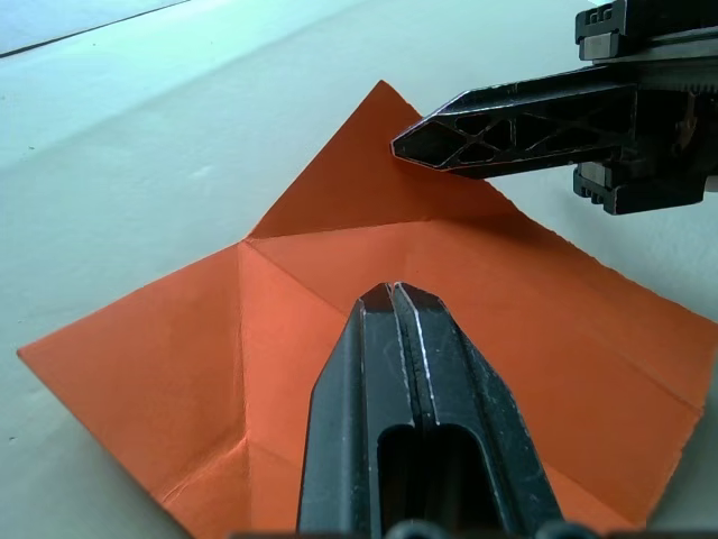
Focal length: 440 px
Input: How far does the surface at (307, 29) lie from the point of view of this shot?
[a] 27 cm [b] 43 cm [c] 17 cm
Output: [a] 27 cm
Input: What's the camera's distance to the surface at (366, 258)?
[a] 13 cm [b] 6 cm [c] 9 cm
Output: [a] 13 cm
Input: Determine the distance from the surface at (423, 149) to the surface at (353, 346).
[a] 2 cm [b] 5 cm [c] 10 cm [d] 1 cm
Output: [c] 10 cm
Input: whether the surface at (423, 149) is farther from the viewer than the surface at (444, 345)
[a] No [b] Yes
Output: [b] Yes
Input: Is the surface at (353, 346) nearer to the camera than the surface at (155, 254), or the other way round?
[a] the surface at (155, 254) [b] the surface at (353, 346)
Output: [b] the surface at (353, 346)
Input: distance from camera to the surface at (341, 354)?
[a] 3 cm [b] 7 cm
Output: [b] 7 cm
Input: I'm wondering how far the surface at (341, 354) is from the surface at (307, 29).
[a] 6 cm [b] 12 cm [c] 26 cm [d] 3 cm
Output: [c] 26 cm
